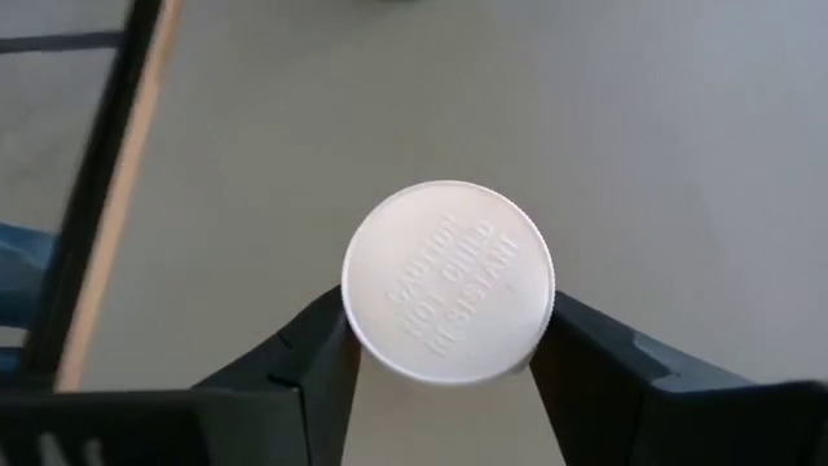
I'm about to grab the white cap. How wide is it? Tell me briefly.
Something like 0.044 m.
